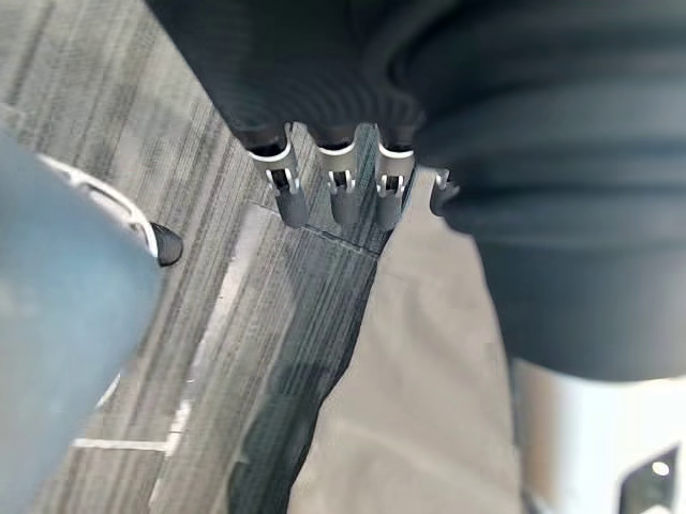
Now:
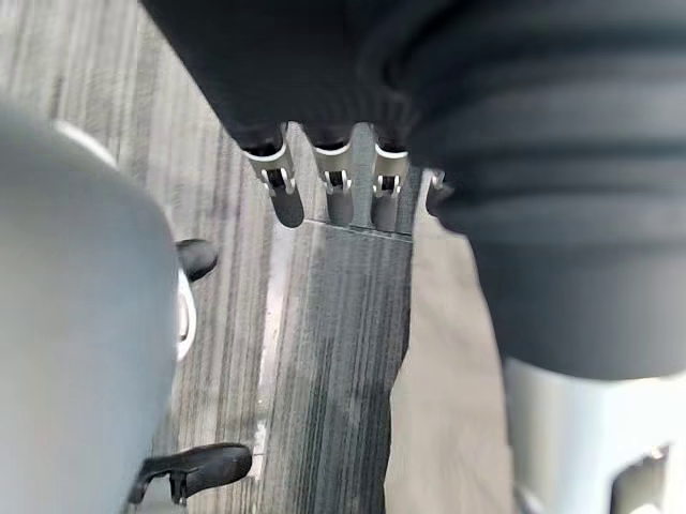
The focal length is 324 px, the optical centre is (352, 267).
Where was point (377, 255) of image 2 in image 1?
[342, 265]
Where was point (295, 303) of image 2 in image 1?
[250, 294]
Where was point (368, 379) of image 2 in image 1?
[302, 378]
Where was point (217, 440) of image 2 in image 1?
[135, 412]
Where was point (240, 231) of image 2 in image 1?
[211, 210]
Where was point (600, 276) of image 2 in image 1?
on the gripper
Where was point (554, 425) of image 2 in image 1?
on the gripper
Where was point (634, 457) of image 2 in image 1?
on the gripper
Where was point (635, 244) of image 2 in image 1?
on the gripper
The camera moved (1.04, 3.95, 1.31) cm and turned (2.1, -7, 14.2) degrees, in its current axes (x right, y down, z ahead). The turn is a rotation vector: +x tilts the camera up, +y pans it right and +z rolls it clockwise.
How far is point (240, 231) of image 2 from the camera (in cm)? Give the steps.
Match in image 1: (211, 210)
Lens distortion: small
Corrected for the turn = (211, 210) rotated by (-2.1, 7, -14.2) degrees = (248, 254)
Disparity in y = 254 - 231 = 23 px
Pixels from centre = 254 - 267 = -13 px
Depth = (focal length * move down - pixels from centre * move ahead) / disparity = (324 * 3.95 - (-13) * 1.31) / 23 = (1279.8 - (-17.03)) / 23 = 1296.83 / 23 = 56.4 cm
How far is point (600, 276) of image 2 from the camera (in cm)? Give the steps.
Match in image 1: it moves with the camera, so can't triangulate
Depth by eye ≈ 4.3 cm
